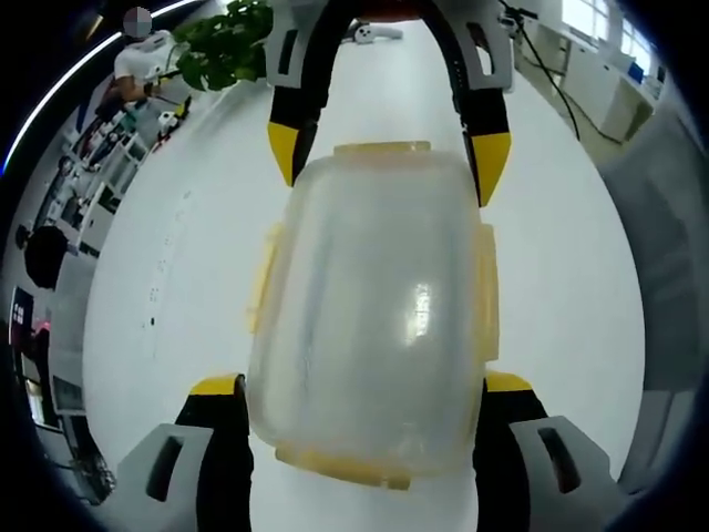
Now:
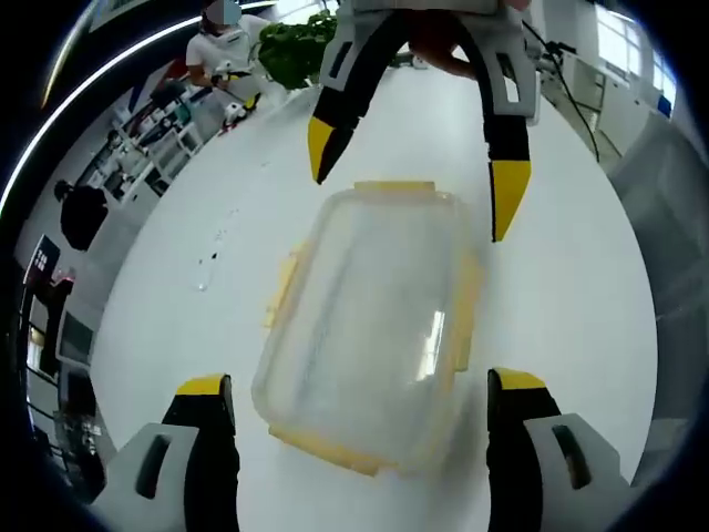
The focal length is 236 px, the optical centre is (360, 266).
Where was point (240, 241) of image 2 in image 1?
[172, 304]
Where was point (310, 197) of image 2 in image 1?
[230, 245]
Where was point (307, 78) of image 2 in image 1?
[233, 73]
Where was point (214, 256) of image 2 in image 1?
[154, 321]
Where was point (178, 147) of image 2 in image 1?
[127, 160]
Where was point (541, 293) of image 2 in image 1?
[518, 364]
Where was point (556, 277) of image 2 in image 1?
[540, 339]
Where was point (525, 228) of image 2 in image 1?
[504, 274]
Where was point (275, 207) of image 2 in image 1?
[197, 259]
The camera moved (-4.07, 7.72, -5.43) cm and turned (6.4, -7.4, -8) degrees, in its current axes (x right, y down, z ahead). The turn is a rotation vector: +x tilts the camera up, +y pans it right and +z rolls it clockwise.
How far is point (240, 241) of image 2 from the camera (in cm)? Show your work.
In image 1: (172, 304)
Lens distortion: too large to triangulate
Depth ≈ 29.4 cm
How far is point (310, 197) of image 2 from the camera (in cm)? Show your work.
In image 1: (230, 245)
Lens distortion: too large to triangulate
Depth ≈ 29.6 cm
